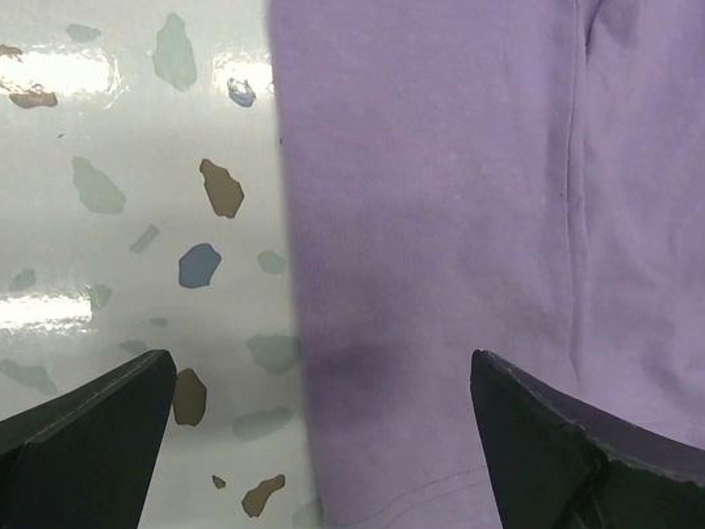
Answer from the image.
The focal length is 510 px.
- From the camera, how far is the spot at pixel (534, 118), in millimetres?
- Depth: 188 mm.
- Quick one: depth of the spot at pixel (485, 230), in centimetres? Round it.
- Estimated at 19 cm.
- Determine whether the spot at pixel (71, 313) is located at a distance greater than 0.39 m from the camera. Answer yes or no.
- no
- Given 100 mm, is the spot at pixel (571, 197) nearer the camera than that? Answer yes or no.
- no
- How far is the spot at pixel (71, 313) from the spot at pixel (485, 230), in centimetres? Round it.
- About 14 cm apart.
